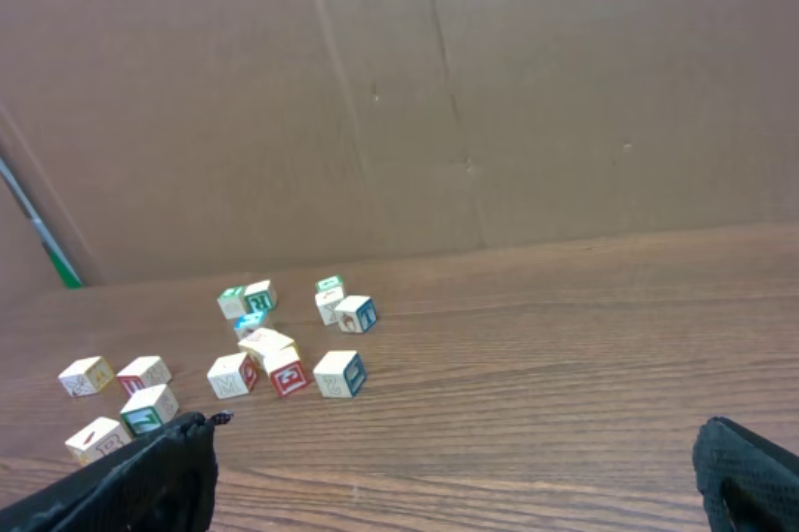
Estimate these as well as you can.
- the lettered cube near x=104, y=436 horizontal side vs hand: left
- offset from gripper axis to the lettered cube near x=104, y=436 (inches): left 11.9 and down 8.8
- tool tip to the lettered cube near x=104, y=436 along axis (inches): 8.9
